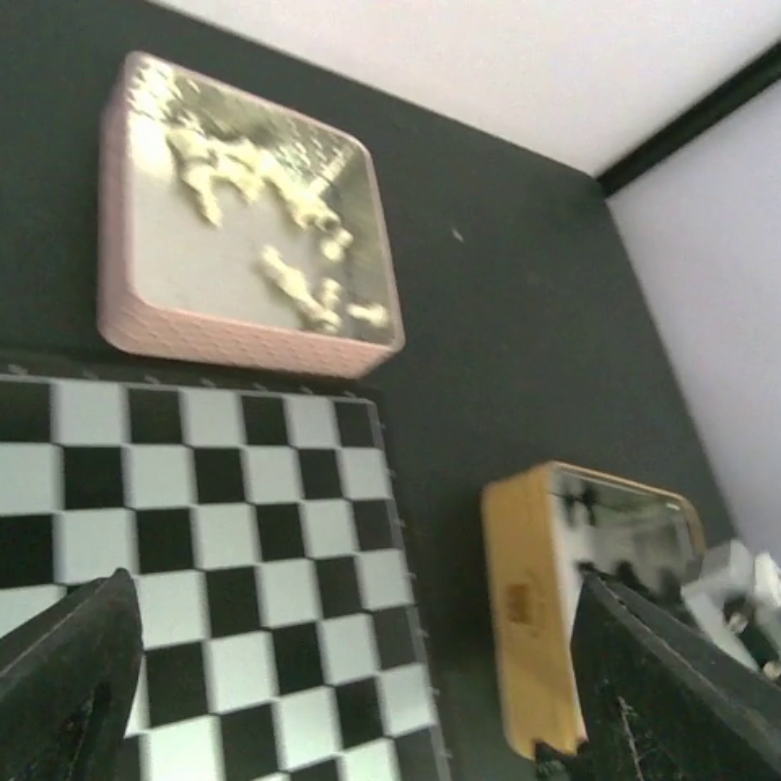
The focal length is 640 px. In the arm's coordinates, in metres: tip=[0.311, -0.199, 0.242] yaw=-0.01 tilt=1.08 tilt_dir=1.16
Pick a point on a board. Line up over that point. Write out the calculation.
Board: at (21, 480)
Where the gripper would land: (38, 691)
Error right in the image ≈ -0.026 m
Error up in the image ≈ 0.083 m
Image right, in the arm's axes = (cos(yaw), sin(yaw)) = (cos(-0.01), sin(-0.01)) = (1.000, -0.010)
Image up, in the arm's axes = (-sin(yaw), cos(yaw)) = (0.010, 1.000)
Move = error right × image right + error up × image up = -0.026 × (1.000, -0.010) + 0.083 × (0.010, 1.000) = (-0.025, 0.083) m
Goal = tip + move = (0.311, -0.199) + (-0.025, 0.083) = (0.286, -0.116) m
Length of the move = √((-0.025)² + 0.083²) = 0.087 m
Lined up before moving (within 0.02 m)? 0.087 ≥ 0.02, so no
